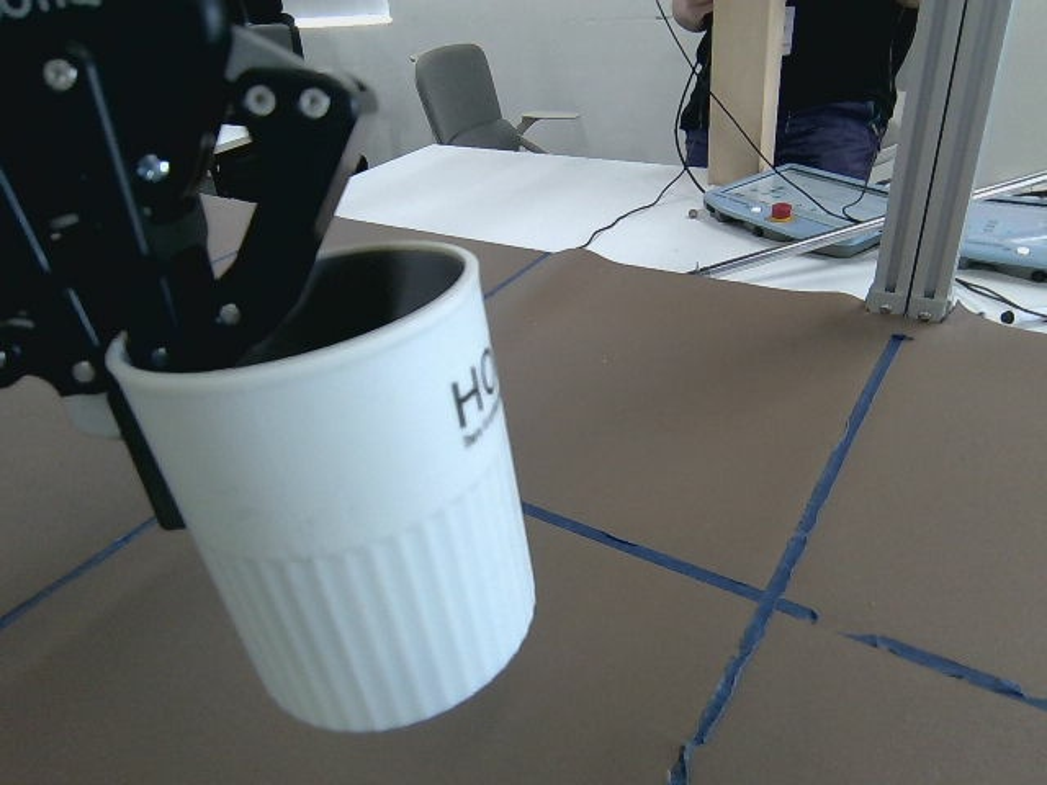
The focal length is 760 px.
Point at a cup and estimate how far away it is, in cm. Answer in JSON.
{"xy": [339, 475], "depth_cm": 16.1}
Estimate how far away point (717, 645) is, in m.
0.412
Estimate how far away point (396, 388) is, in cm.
15.9
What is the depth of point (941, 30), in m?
0.559
